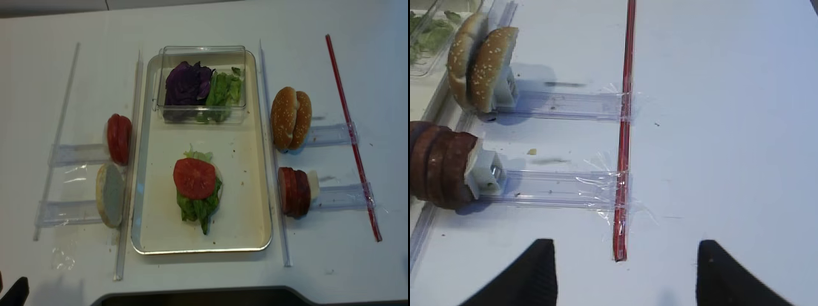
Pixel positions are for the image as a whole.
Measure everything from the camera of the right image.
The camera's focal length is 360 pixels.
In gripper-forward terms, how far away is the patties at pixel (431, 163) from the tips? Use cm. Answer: 15.6 cm in the pointing direction.
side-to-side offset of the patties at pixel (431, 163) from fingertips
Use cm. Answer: Approximately 14.8 cm left.
